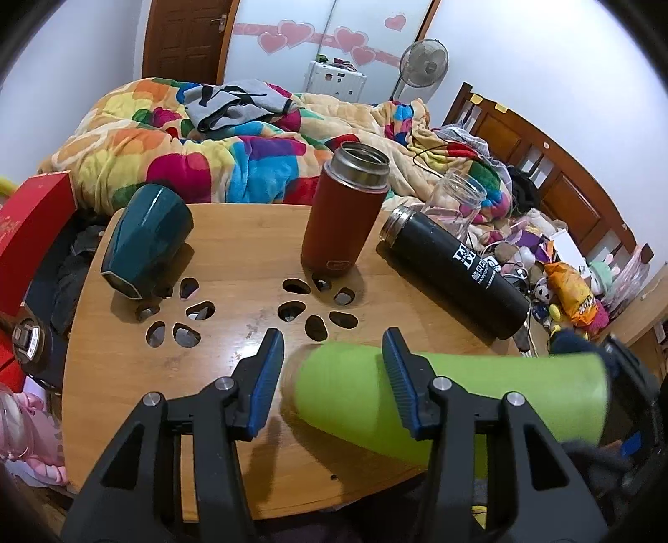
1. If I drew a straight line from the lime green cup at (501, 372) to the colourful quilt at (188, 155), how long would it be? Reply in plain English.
The straight-line distance between the lime green cup at (501, 372) and the colourful quilt at (188, 155) is 0.544 m.
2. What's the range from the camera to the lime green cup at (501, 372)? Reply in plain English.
The lime green cup at (501, 372) lies at roughly 0.096 m from the camera.
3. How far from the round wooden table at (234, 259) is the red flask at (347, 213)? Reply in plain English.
Going straight from the red flask at (347, 213) to the round wooden table at (234, 259) covers 0.126 m.
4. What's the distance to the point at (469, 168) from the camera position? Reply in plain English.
In this image, the depth of the point at (469, 168) is roughly 0.713 m.
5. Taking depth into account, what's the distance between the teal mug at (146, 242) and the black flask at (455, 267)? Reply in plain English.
distance from the teal mug at (146, 242) to the black flask at (455, 267) is roughly 0.303 m
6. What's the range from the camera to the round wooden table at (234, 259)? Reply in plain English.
The range from the camera to the round wooden table at (234, 259) is 0.250 m.
